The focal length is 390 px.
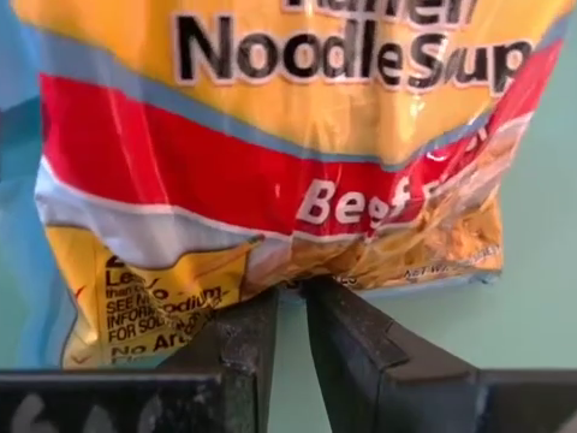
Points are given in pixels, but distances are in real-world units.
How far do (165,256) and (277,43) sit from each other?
0.151ft

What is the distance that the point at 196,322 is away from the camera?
3.46 inches

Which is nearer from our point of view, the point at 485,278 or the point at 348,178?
the point at 348,178

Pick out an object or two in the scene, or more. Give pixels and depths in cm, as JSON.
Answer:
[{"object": "yellow-and-red beef packet", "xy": [275, 143], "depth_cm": 7.5}]

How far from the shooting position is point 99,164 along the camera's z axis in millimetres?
70

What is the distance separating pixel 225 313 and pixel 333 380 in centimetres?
2.7

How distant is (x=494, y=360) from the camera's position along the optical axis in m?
0.115

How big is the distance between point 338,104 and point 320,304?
0.043 meters

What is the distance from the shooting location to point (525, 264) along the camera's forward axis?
11.6 cm

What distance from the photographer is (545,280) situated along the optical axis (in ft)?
0.388

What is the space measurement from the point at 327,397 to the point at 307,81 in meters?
0.066

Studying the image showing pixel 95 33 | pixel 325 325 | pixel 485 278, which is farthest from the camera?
pixel 485 278

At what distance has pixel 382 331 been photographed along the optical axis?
0.072 m

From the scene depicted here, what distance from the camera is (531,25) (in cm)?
7.5

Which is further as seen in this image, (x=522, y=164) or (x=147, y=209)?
(x=522, y=164)

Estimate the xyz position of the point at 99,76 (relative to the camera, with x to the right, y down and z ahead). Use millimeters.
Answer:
(-33, -24, 64)

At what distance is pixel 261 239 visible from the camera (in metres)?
0.082

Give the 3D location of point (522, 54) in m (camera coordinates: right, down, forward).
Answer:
(0.044, -0.030, 0.077)
